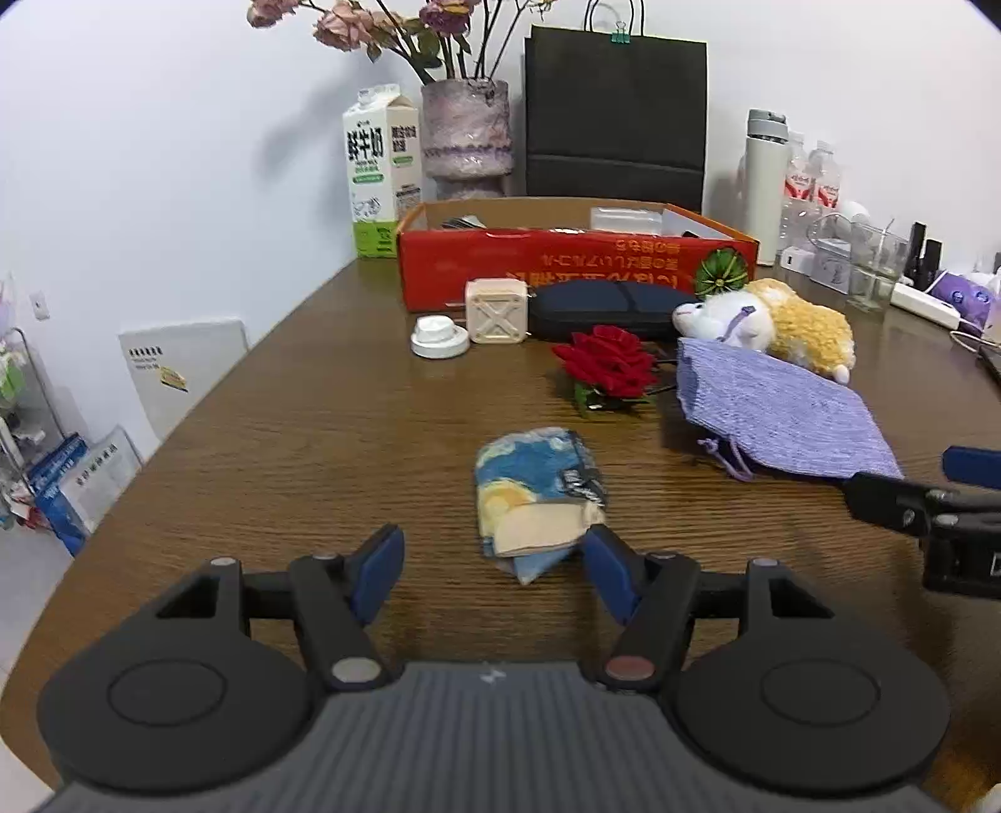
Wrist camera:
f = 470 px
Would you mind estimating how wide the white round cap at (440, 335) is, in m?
Just about 0.041 m.
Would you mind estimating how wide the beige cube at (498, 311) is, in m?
Just about 0.044 m.
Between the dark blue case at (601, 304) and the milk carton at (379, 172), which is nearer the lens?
The dark blue case is the nearer one.
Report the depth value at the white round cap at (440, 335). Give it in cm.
Somewhere near 31.6 cm.
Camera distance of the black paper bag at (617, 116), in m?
0.524 m or so.
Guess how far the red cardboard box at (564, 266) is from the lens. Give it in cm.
Approximately 37.0 cm.
